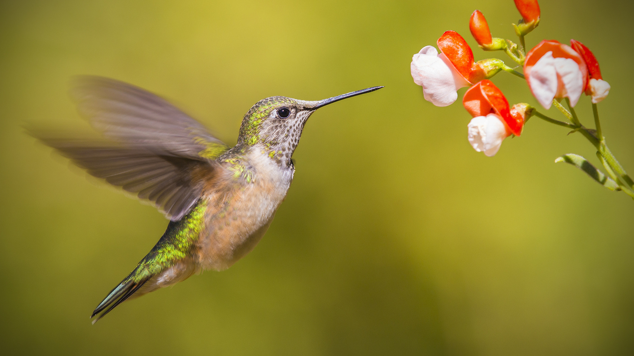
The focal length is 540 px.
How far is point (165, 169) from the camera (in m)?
0.137
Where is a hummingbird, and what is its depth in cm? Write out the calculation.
Position in the image: (187, 175)
Opposite edges: (35, 134), (288, 187)
Size in the image = sqrt((288 - 35)**2 + (187 - 134)**2) = 258 px
Physical size ~ 6.9 cm
Depth = focal length * physical size / size in the image = 540 * 6.9 / 258 = 14.4 cm
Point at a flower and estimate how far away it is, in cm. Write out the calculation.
Position in the image: (491, 117)
Opposite edges: (481, 80), (497, 152)
Size in the image = sqrt((497 - 481)**2 + (152 - 80)**2) = 74 px
Physical size ~ 1.4 cm
Depth = focal length * physical size / size in the image = 540 * 1.4 / 74 = 10.2 cm
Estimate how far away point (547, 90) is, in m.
0.096
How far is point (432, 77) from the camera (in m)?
0.112
